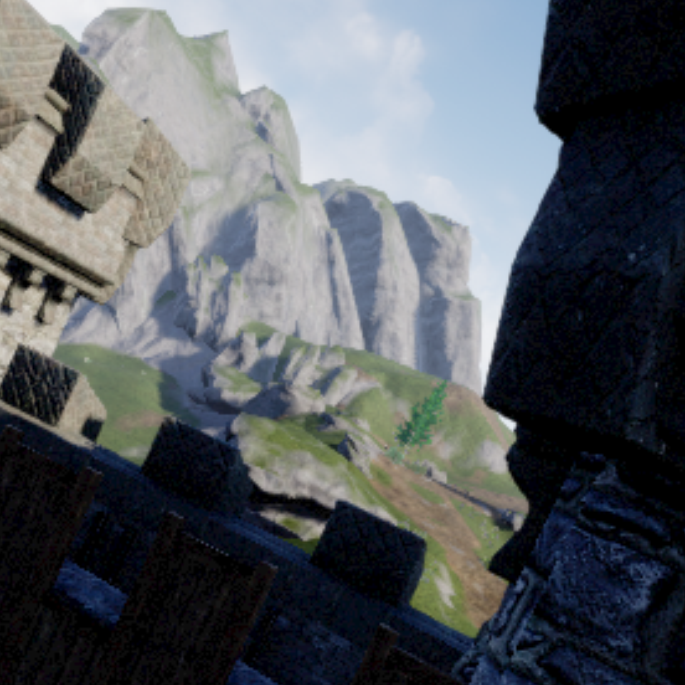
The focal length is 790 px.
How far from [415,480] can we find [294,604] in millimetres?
64090

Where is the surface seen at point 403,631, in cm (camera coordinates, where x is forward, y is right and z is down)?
(969, 74, 368)

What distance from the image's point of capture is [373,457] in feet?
232

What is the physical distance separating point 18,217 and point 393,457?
6372 centimetres

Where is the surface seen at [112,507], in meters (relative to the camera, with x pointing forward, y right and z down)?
(11.03, -3.34, 2.42)

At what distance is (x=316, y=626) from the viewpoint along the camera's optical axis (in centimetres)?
996

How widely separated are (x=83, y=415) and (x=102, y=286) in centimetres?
381

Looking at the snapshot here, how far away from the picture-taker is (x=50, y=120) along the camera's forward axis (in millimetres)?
12853

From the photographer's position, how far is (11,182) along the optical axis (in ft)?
41.4

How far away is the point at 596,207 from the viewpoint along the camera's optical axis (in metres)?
3.55

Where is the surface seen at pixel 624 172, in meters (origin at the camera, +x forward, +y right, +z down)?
(3.51, 1.15, -0.67)

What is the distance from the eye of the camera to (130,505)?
1097 centimetres

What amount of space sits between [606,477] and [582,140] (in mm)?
1539

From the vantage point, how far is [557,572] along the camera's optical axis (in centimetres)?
360

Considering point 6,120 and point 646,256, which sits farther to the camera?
point 6,120

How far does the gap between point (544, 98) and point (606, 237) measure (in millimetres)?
970

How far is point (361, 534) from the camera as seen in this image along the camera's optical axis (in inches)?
423

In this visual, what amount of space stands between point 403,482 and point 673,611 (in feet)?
222

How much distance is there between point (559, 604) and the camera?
3.53 meters
